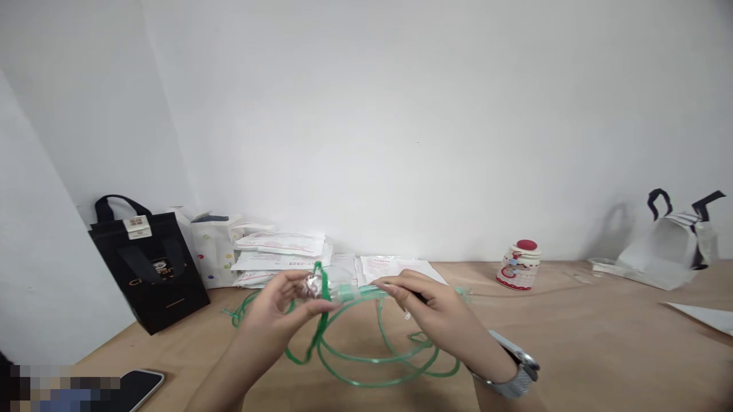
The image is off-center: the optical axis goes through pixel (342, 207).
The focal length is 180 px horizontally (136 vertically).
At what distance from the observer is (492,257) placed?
0.66 meters

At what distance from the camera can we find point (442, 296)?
0.17 metres

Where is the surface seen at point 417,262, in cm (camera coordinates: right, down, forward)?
(26.4, 26.0, 63.9)

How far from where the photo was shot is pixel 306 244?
0.53m

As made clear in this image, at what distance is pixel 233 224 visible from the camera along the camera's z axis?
492 mm

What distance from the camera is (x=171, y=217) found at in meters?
0.38

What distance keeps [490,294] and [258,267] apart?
2.096 feet

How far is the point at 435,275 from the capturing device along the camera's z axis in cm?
56.8

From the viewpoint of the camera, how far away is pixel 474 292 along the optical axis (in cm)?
50.7

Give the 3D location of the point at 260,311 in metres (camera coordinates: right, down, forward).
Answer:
(-0.077, 0.128, 0.168)

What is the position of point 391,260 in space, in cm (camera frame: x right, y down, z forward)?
(17.1, 25.1, 63.7)

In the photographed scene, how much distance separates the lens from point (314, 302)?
17.2cm

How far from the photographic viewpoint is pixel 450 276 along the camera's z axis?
57.6 centimetres
